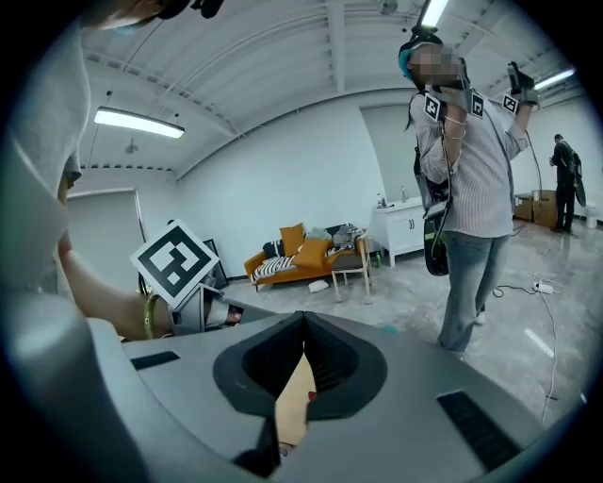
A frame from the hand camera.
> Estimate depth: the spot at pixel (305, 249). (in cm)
189.0cm.
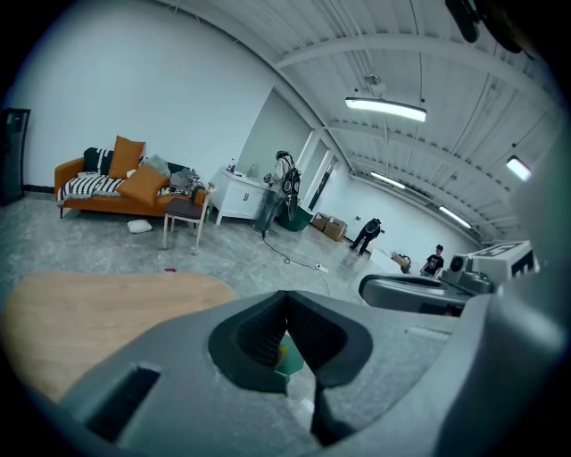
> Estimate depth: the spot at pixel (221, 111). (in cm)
151.6cm.
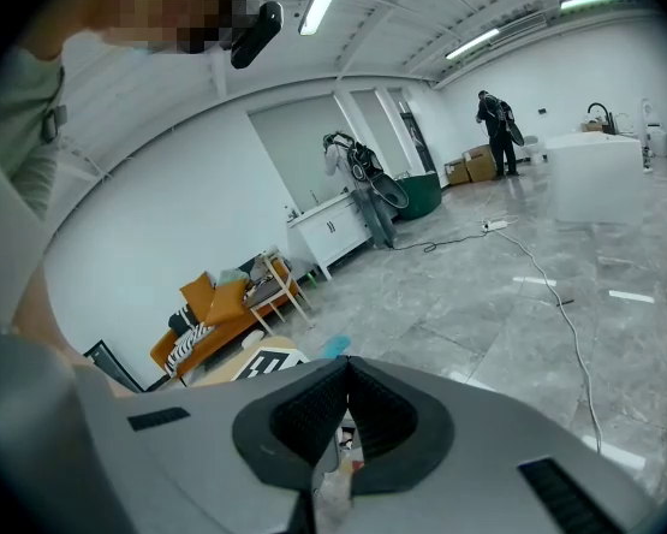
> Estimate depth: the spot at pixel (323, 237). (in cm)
206.3cm.
